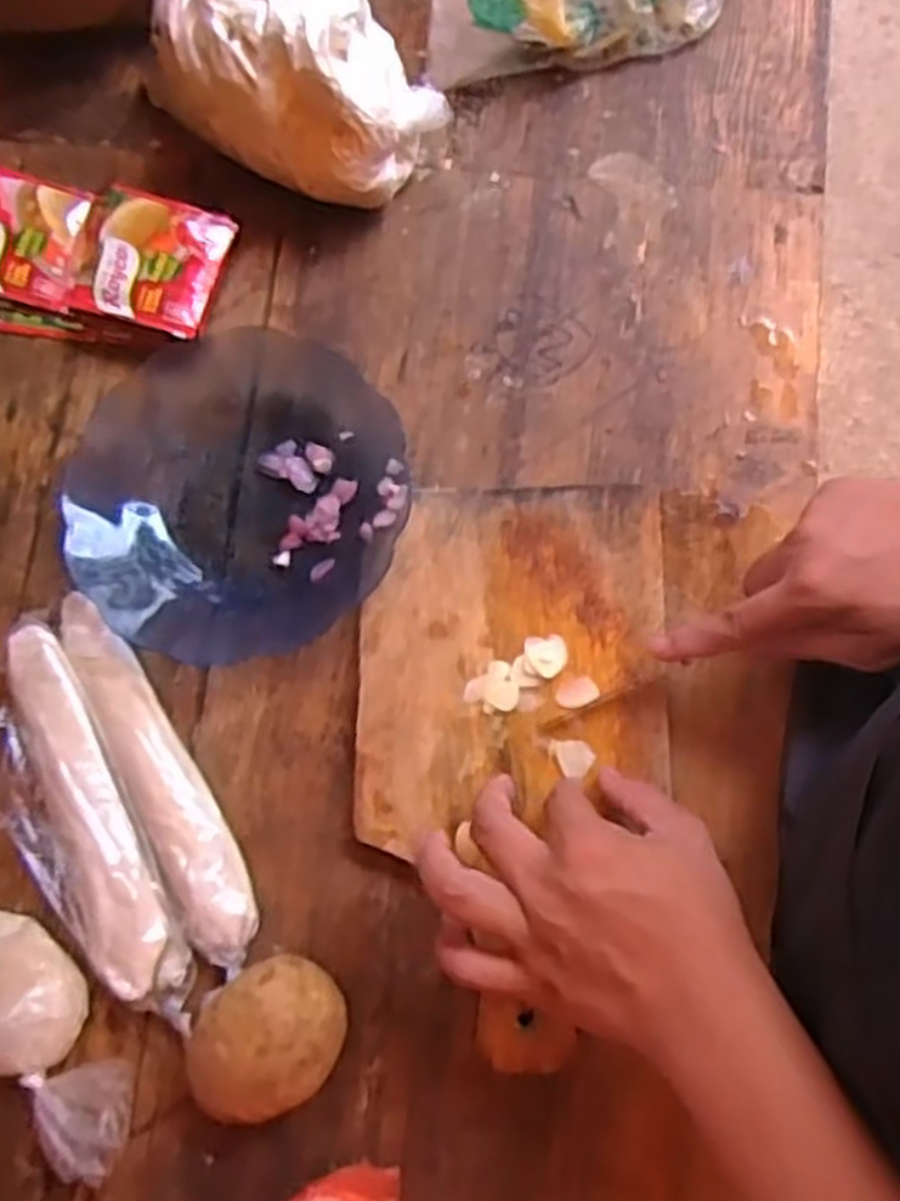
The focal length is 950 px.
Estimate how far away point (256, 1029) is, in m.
0.434
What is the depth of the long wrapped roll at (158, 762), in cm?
50.1
